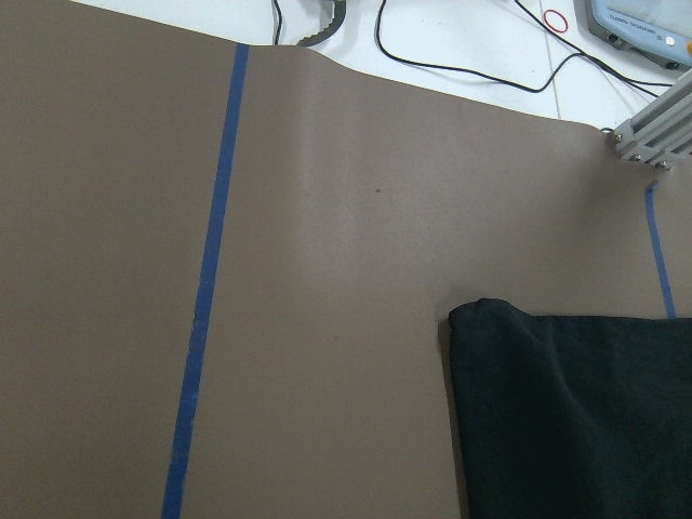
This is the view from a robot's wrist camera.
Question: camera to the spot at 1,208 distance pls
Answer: 31.5 centimetres.

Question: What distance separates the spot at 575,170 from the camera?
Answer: 47.2 centimetres.

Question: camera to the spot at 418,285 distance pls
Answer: 38.1 centimetres.

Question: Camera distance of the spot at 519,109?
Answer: 64.1 centimetres.

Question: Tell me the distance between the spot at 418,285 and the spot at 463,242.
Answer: 5.8 centimetres.

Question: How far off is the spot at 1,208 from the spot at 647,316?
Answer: 49.9 centimetres.

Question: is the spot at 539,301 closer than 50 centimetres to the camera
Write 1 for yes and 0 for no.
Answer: 1

